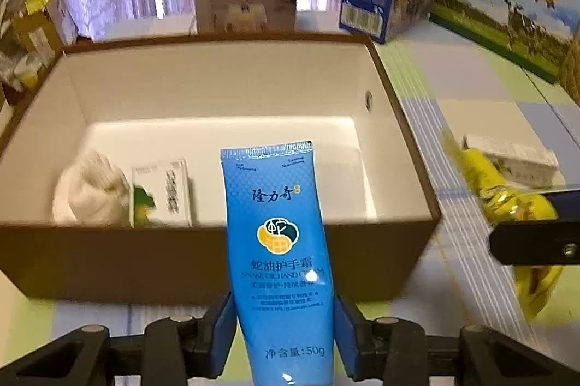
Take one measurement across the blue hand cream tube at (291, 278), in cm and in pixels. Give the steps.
Actual size: about 4.0 cm
Endpoints: (231, 285), (332, 274)
Size in pixels = sqrt((332 - 231)^2 + (285 - 274)^2) = 102 px
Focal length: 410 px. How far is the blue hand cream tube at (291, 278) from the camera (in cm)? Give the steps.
Distance = focal length * actual size / size in pixels = 410 * 4.0 / 102 = 16.1 cm
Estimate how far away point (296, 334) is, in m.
0.145
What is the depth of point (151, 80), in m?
0.423
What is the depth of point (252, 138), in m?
0.456
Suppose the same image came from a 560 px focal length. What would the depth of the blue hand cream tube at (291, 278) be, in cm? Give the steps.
Distance = focal length * actual size / size in pixels = 560 * 4.0 / 102 = 22.0 cm
